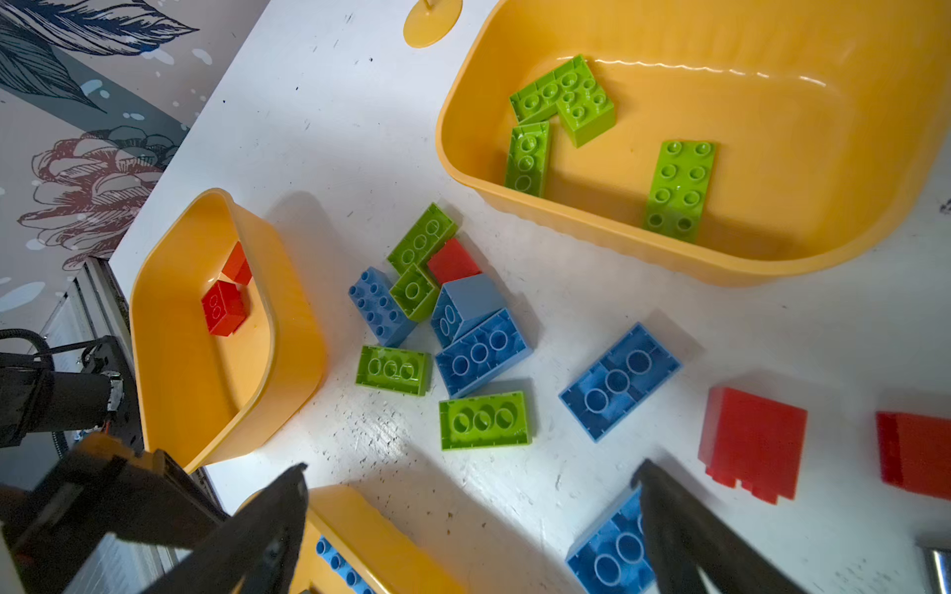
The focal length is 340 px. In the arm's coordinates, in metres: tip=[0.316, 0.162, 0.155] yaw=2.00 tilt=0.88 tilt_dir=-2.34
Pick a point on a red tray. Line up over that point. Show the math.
Red tray: at (288, 360)
Spot straight below the gripper: (557, 443)
Error right in the picture ≈ -0.192 m
Error up in the picture ≈ 0.056 m
Picture right, in the arm's axes = (cos(yaw), sin(yaw)) = (cos(2.00), sin(2.00)) = (-0.416, 0.909)
Picture up, in the arm's axes = (-sin(yaw), cos(yaw)) = (-0.909, -0.416)
Move = error right · picture right + error up · picture up = -0.192 · (-0.416, 0.909) + 0.056 · (-0.909, -0.416) = (0.029, -0.198) m
Goal = tip + move = (0.316, 0.162) + (0.029, -0.198) = (0.345, -0.036) m
Distance to move = √(0.029² + (-0.198)²) = 0.200 m
Lined up before the move (within 0.02 m)? 0.200 ≥ 0.02, so no
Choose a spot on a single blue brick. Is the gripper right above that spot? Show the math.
Single blue brick: at (620, 379)
Spot straight below the gripper: (557, 443)
Error right in the picture ≈ 0.043 m
Error up in the picture ≈ 0.035 m
Picture right, in the arm's axes = (cos(yaw), sin(yaw)) = (cos(2.00), sin(2.00)) = (-0.416, 0.909)
Picture up, in the arm's axes = (-sin(yaw), cos(yaw)) = (-0.909, -0.416)
Move = error right · picture right + error up · picture up = 0.043 · (-0.416, 0.909) + 0.035 · (-0.909, -0.416) = (-0.050, 0.025) m
Goal = tip + move = (0.316, 0.162) + (-0.050, 0.025) = (0.266, 0.187) m
Distance to move = √((-0.050)² + 0.025²) = 0.056 m
Lined up (within 0.02 m)? 0.056 ≥ 0.02, so no
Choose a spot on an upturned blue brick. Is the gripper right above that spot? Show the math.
Upturned blue brick: at (612, 555)
Spot straight below the gripper: (557, 443)
Error right in the picture ≈ 0.028 m
Error up in the picture ≈ -0.048 m
Picture right, in the arm's axes = (cos(yaw), sin(yaw)) = (cos(2.00), sin(2.00)) = (-0.416, 0.909)
Picture up, in the arm's axes = (-sin(yaw), cos(yaw)) = (-0.909, -0.416)
Move = error right · picture right + error up · picture up = 0.028 · (-0.416, 0.909) + (-0.048) · (-0.909, -0.416) = (0.032, 0.045) m
Goal = tip + move = (0.316, 0.162) + (0.032, 0.045) = (0.348, 0.207) m
Distance to move = √(0.032² + 0.045²) = 0.055 m
Lined up (within 0.02 m)? 0.055 ≥ 0.02, so no
